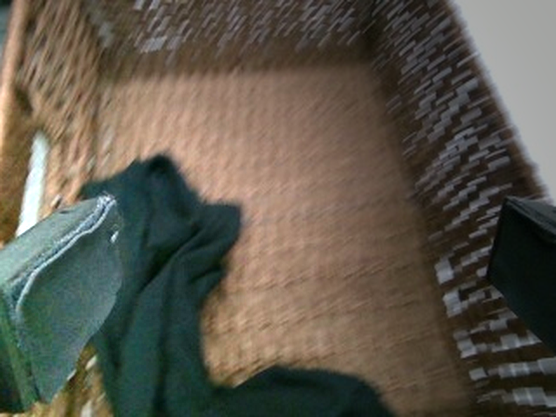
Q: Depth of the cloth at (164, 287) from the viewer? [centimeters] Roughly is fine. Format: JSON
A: {"answer_cm": 20}
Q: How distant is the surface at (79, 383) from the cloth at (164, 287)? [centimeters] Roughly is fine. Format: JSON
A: {"answer_cm": 8}
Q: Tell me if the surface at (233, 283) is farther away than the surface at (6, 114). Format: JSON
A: {"answer": true}
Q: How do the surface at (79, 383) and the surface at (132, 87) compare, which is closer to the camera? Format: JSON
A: {"answer": "surface at (79, 383)"}
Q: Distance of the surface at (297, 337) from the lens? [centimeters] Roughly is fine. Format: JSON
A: {"answer_cm": 25}
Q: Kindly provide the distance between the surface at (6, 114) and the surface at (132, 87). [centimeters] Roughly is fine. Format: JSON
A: {"answer_cm": 16}
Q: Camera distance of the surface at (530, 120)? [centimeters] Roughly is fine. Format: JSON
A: {"answer_cm": 36}
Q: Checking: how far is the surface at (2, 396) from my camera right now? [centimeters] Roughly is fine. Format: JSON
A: {"answer_cm": 6}
